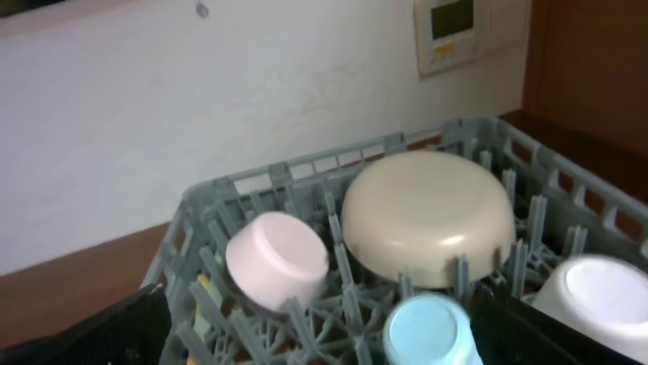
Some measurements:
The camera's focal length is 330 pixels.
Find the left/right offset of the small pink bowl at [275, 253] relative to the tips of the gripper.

4.7 centimetres to the left.

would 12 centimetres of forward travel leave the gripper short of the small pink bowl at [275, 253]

Yes.

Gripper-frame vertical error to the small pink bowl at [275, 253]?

13.4 centimetres down.

